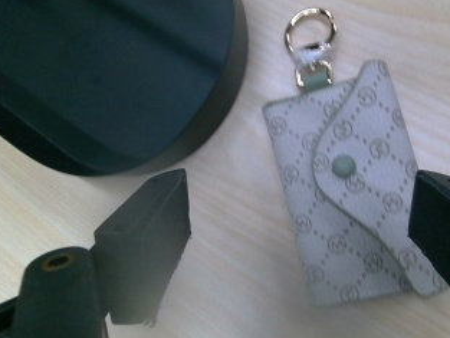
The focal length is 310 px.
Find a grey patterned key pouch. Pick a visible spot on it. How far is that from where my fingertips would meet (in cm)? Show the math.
Where the fingertips would meet: pixel (296, 186), depth: about 11.2 cm
Grey patterned key pouch: pixel (335, 127), depth: about 14.0 cm
Forward = object depth - fingertip depth = 14.0 - 11.2 = 2.8 cm
Right of the fingertips: about 2.0 cm
Down from the fingertips: about -2.5 cm
Total distance = sqrt(forward^2 + right^2 + down^2) = sqrt(2.8^2 + 2.0^2 + (-2.5)^2) = 4.3 cm
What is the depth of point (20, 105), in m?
0.202
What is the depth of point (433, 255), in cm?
8.4
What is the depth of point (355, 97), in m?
0.140
